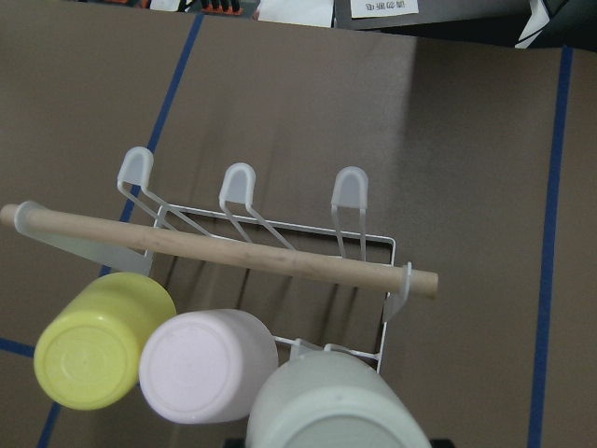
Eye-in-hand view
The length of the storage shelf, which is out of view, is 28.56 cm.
quick check: the spot at x=544, y=144 or the wooden dowel located at x=232, y=248 closer to cam?
The wooden dowel located at x=232, y=248
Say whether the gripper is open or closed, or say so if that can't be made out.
It can't be made out whether the gripper is open or closed, because its jaws aren't clearly visible.
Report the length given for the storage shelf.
28.56 cm
What's the 3D distance the spot at x=20, y=81 to the wooden dowel located at x=232, y=248, in inches? Round it.
17 inches
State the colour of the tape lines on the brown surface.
The tape lines are blue.
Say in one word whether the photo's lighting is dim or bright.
Dim
